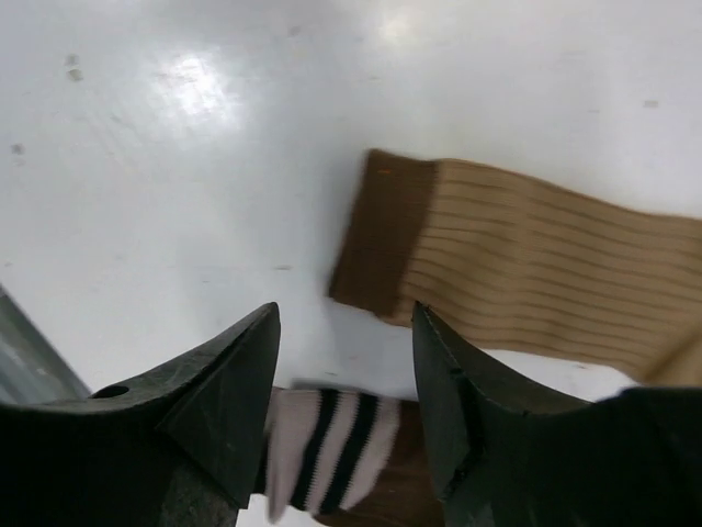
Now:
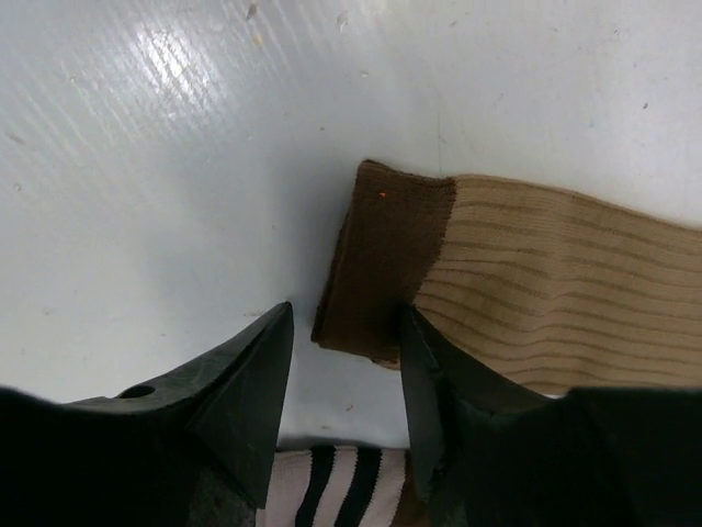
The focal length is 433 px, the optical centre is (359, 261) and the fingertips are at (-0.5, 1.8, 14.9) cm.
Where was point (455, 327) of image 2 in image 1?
[444, 287]
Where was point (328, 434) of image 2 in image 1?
[335, 377]
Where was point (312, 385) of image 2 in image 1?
[325, 334]
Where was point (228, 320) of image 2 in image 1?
[260, 271]
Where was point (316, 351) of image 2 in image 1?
[330, 304]
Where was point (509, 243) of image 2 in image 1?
[483, 215]
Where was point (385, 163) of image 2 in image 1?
[388, 148]
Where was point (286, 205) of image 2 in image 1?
[312, 178]
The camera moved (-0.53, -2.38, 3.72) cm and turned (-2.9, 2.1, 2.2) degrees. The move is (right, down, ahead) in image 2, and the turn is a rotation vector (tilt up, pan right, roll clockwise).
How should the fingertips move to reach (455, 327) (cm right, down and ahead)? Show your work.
Match in image 1: (444, 287)
Lens distortion: small
Without the rotation = (444, 287) rotated by (2.9, -2.1, -2.2) degrees = (428, 262)
Parallax in y = 262 − 327 = -65 px
Pixels from centre = 262 − 261 = 1 px
Depth = (focal length × move down − pixels from centre × move ahead) ÷ parallax = (433 × (-2.38) − 1 × 3.72) ÷ (-65) = (-1030.54 − 3.72) ÷ (-65) = -1034.26 ÷ (-65) = 15.9 cm
Right of the camera = (x − centre x) × depth ÷ focal length = (455 − 359) × 15.9 ÷ 433 = 3.5 cm
Down from the camera = (y − centre y) × depth ÷ focal length = (327 − 261) × 15.9 ÷ 433 = 2.4 cm
Offset = (right, down, depth) − fingertips = (3.5, 2.4, 15.9) − (-0.5, 1.8, 14.9) = (4.0, 0.6, 1.0) cm
Is that point where the fingertips would close? maybe
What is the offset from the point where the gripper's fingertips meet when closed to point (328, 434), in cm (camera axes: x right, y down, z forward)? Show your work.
Match in image 1: (335, 377)
Lens distortion: small
Without the rotation = (335, 377) rotated by (2.9, -2.1, -2.2) degrees = (323, 355)
Parallax in y = 355 − 434 = -79 px
Pixels from centre = 355 − 261 = 94 px
Depth = (focal length × move down − pixels from centre × move ahead) ÷ parallax = (433 × (-2.38) − 94 × 3.72) ÷ (-79) = (-1030.54 − 349.68) ÷ (-79) = -1380.22 ÷ (-79) = 17.5 cm
Right of the camera = (x − centre x) × depth ÷ focal length = (328 − 359) × 17.5 ÷ 433 = -1.3 cm
Down from the camera = (y − centre y) × depth ÷ focal length = (434 − 261) × 17.5 ÷ 433 = 7.0 cm
Offset = (right, down, depth) − fingertips = (-1.3, 7.0, 17.5) − (-0.5, 1.8, 14.9) = (-0.8, 5.2, 2.6) cm
Is that point where the fingertips would close? no
